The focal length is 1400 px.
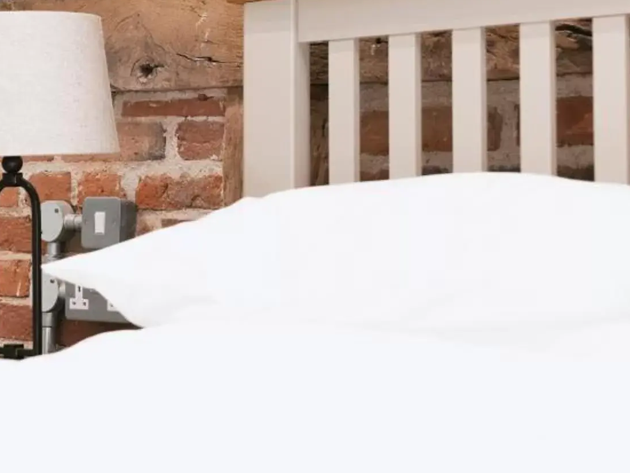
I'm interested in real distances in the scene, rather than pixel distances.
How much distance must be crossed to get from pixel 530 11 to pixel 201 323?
3.25 ft

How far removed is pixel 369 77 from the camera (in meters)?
2.14

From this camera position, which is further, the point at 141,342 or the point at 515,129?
the point at 515,129

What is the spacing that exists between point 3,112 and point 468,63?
2.14 feet

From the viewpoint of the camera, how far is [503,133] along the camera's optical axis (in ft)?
6.80

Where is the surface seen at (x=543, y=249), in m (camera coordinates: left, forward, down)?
(-0.20, 1.30, 0.01)

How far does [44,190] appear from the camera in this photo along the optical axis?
252 cm

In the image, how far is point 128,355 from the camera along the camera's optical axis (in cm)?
85

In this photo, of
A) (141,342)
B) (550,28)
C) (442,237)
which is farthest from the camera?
(550,28)

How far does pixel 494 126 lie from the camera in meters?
2.08

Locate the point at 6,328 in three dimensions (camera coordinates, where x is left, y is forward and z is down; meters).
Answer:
(0.56, 2.53, 0.17)

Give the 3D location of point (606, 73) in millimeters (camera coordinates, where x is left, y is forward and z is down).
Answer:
(-353, 1773, -201)

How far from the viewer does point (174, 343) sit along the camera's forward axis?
86 centimetres

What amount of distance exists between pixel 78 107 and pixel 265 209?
2.11ft

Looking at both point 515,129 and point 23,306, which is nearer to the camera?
point 515,129

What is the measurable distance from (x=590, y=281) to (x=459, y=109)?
0.66 meters

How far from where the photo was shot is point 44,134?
1982 millimetres

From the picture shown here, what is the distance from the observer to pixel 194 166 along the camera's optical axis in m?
2.32

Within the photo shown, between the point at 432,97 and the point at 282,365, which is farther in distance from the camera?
the point at 432,97

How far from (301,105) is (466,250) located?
2.44 ft

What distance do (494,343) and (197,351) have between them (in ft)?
0.77

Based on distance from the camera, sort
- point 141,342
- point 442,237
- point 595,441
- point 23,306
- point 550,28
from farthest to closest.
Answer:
1. point 23,306
2. point 550,28
3. point 442,237
4. point 141,342
5. point 595,441

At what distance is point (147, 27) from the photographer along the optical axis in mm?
2331
